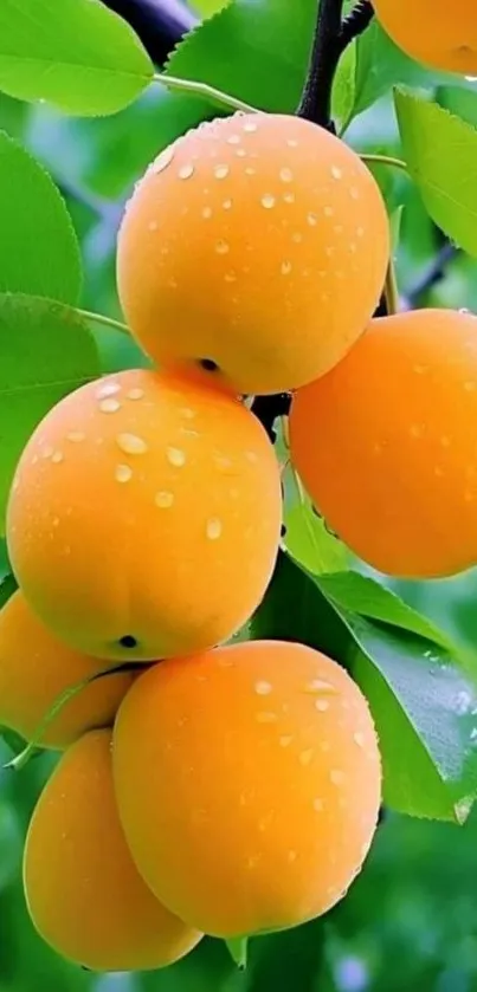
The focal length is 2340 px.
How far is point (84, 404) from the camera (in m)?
0.347
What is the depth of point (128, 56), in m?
0.403
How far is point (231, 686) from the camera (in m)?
0.361
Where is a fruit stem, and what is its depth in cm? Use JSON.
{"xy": [204, 91], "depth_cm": 39.9}
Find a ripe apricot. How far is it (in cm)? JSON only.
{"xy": [247, 785], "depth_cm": 35.4}
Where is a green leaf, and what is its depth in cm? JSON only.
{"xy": [378, 604], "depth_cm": 42.7}
